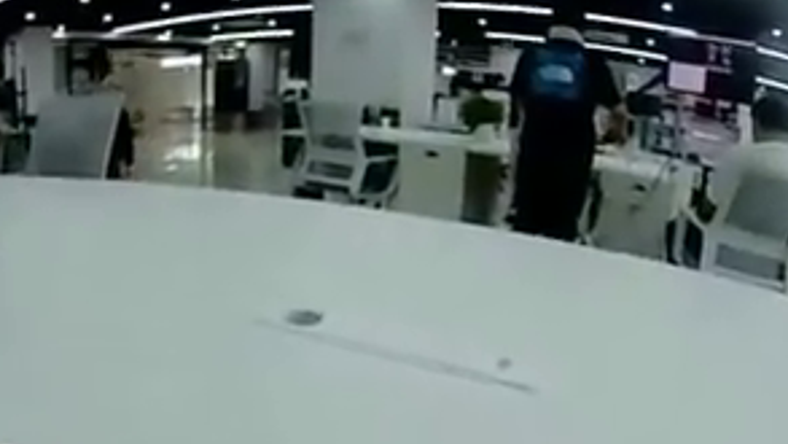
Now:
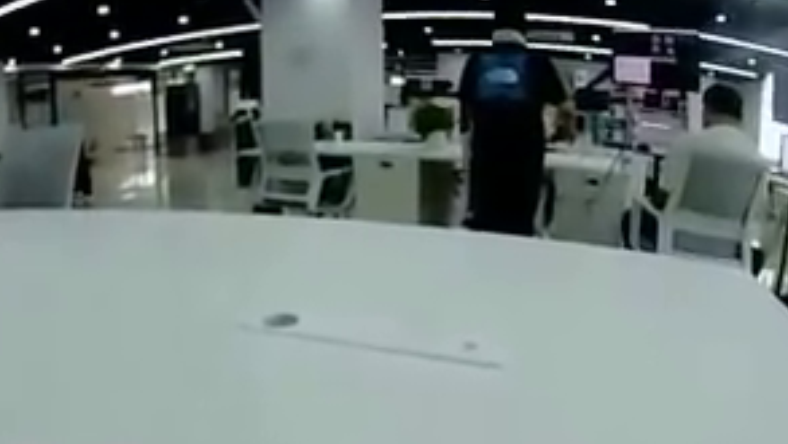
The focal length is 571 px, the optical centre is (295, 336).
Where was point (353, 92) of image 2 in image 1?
[403, 79]
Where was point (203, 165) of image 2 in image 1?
[248, 142]
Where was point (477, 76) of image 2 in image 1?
[530, 72]
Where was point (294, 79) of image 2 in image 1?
[344, 62]
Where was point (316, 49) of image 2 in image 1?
[368, 34]
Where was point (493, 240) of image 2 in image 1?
[533, 244]
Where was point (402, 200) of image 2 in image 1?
[446, 192]
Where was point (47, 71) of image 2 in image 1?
[96, 39]
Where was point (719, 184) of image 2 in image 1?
[767, 201]
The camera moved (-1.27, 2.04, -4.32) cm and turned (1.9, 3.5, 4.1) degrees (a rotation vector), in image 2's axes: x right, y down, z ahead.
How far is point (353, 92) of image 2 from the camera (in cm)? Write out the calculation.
Match in image 1: (403, 79)
Lens distortion: too large to triangulate
Depth by eye ≈ 565.0 cm
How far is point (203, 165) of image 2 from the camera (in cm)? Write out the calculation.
Match in image 1: (248, 142)
Lens distortion: too large to triangulate
Depth by eye ≈ 594.4 cm
